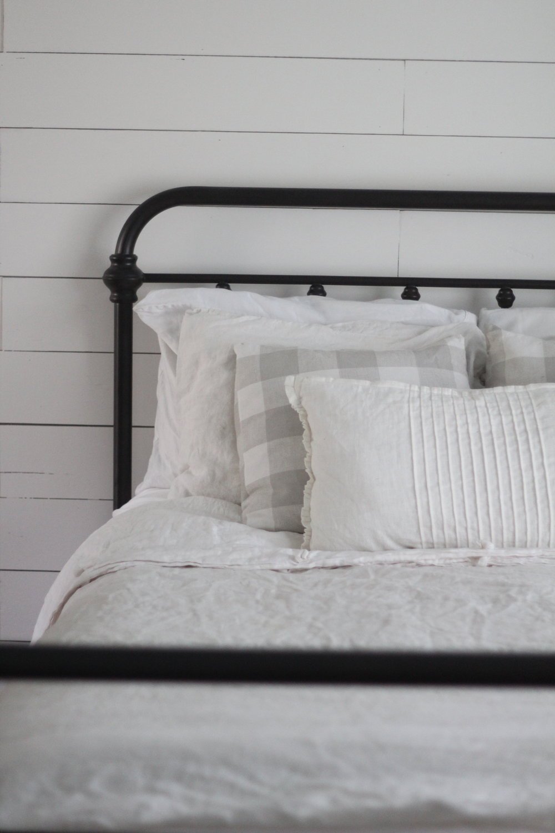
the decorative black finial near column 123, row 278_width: 0.3 ft
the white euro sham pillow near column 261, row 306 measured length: 2.1 ft
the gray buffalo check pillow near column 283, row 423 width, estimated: 1.5 ft
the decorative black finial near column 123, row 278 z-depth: 7.0 ft
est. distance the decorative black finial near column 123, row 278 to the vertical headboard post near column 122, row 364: 0.6 ft
